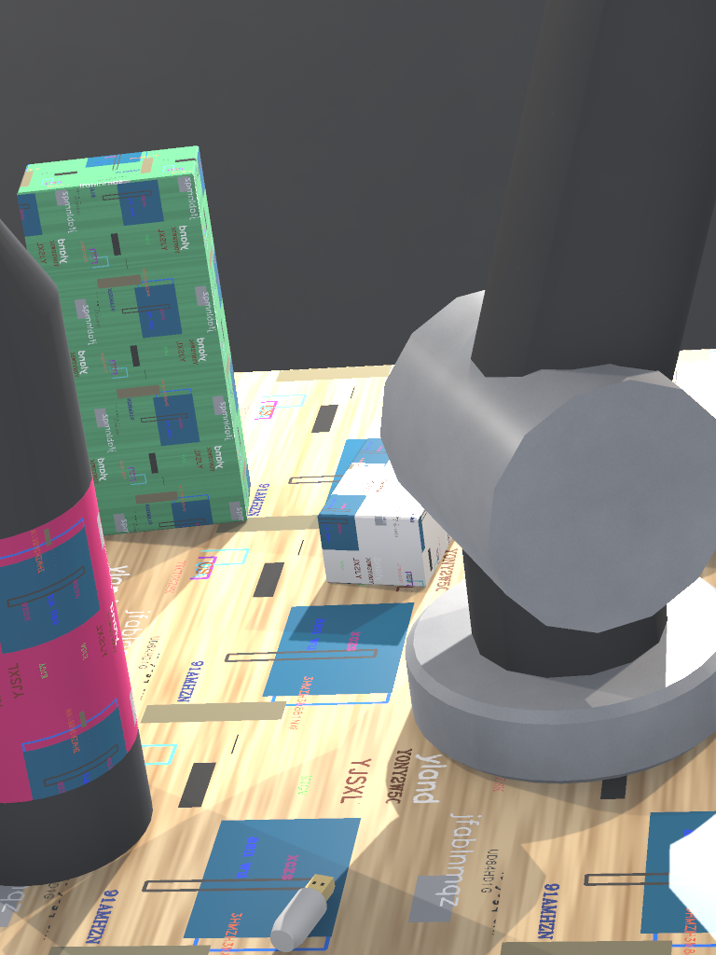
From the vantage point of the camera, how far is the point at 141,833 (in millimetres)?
1094

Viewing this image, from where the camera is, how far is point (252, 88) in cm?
168.3

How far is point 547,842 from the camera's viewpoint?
1057mm

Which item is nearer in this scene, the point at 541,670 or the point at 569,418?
the point at 569,418

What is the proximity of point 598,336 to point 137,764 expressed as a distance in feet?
0.837

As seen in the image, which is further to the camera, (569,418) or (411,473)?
(411,473)

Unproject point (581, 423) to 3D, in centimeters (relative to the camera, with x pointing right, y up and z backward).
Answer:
(8.6, 2.1, -102.9)

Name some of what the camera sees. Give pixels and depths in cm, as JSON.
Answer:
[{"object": "plug", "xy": [302, 914], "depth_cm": 101.3}]

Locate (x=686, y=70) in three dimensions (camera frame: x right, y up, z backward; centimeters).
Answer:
(12.3, 15.3, -100.5)

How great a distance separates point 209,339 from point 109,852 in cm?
30.5

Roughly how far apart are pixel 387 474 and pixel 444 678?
19.2cm

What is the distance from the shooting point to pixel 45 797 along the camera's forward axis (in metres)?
1.055

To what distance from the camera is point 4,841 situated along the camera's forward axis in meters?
1.064

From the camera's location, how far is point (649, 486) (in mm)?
1051

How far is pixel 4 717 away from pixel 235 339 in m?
0.753

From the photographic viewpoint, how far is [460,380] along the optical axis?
1.075 meters

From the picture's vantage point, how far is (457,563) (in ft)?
4.168

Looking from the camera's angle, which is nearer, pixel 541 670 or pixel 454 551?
pixel 541 670
